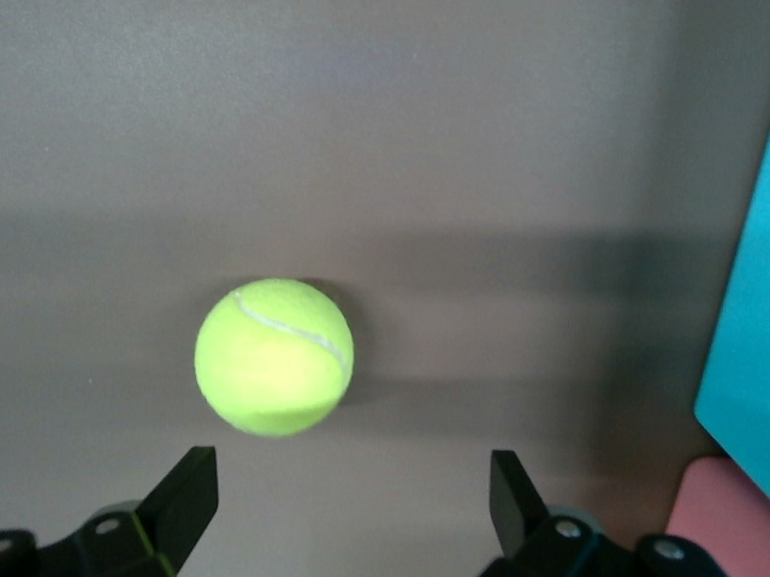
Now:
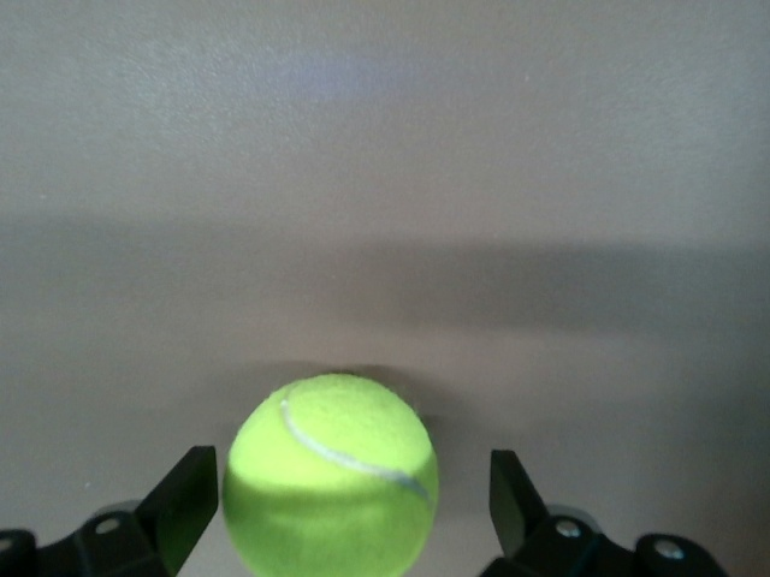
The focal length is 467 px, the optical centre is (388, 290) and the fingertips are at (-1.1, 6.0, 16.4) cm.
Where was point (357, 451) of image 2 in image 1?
[287, 320]
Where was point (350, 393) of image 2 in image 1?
[285, 287]
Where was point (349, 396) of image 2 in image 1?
[284, 288]
